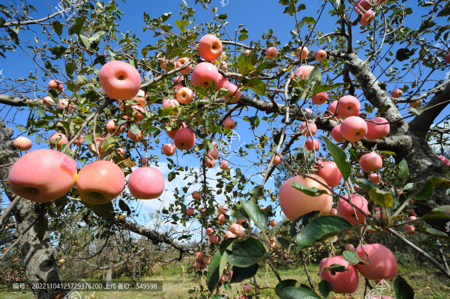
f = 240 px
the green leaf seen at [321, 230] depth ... 328 mm
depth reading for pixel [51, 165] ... 476 mm
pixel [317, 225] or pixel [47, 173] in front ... Pixel [317, 225]
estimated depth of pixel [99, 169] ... 491 mm
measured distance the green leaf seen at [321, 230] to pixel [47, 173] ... 510 mm
